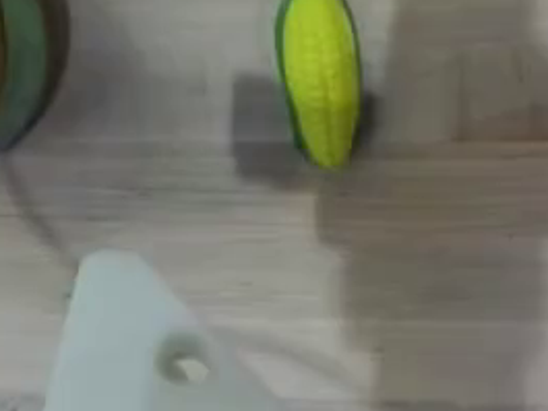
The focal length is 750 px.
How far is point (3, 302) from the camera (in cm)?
39.6
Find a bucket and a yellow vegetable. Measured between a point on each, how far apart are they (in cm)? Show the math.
Bucket: pixel (17, 25), depth ≈ 31.6 cm
Yellow vegetable: pixel (319, 65), depth ≈ 32.9 cm
Difference in the image plane ≈ 12.8 cm
Depth difference = 32.9 − 31.6 = 1.3 cm
Total distance = √(difference in the image plane² + depth difference²) = √(12.8² + 1.3²) = 12.9 cm
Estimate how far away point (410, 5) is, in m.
0.361
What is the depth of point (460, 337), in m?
0.377
